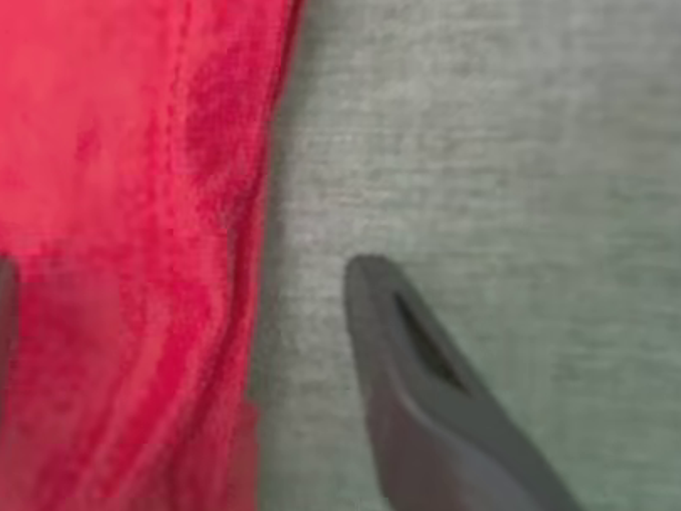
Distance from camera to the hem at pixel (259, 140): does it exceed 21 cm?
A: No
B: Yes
A
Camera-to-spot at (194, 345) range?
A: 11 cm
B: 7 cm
A
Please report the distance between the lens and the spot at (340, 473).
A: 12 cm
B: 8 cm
A
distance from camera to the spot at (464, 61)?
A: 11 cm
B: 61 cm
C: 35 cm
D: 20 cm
A
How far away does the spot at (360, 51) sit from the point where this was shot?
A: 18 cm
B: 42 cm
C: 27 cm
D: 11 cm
D
